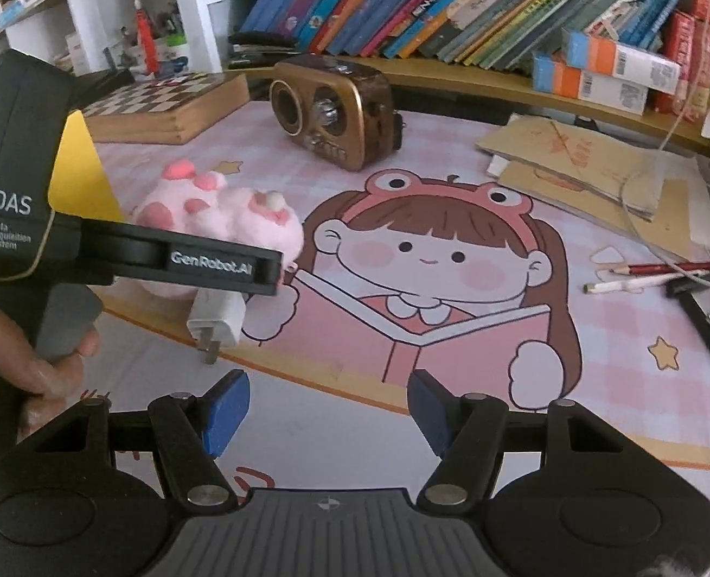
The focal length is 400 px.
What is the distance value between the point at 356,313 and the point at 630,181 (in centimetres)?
29.3

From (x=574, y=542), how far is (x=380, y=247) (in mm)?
245

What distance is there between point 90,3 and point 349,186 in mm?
819

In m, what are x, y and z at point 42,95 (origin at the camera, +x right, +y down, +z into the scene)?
(-0.105, -0.066, 0.096)

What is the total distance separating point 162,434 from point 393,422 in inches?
5.35

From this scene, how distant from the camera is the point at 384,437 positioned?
184 millimetres

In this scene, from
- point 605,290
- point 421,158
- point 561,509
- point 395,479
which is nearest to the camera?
point 561,509

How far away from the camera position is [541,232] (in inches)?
11.02

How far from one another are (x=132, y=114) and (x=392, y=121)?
34.1cm

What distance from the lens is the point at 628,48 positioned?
312 millimetres

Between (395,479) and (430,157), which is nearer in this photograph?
(395,479)

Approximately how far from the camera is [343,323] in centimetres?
23.4

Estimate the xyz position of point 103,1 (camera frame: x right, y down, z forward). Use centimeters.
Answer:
(-55.2, -64.8, 60.4)

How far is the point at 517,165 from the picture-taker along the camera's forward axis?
34.1 cm

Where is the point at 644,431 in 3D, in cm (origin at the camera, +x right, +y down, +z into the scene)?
(15.6, 7.6, 16.6)

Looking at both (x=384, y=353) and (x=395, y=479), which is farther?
(x=384, y=353)

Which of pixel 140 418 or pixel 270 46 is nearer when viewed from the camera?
pixel 140 418

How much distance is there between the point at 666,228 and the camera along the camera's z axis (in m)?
0.27

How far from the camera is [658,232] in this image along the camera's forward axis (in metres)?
0.27

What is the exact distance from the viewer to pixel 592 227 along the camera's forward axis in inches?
11.06

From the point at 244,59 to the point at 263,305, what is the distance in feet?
1.50

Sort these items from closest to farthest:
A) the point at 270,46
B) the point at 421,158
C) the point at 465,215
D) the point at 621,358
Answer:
the point at 621,358 → the point at 465,215 → the point at 421,158 → the point at 270,46

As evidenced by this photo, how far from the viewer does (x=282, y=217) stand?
23.1 cm
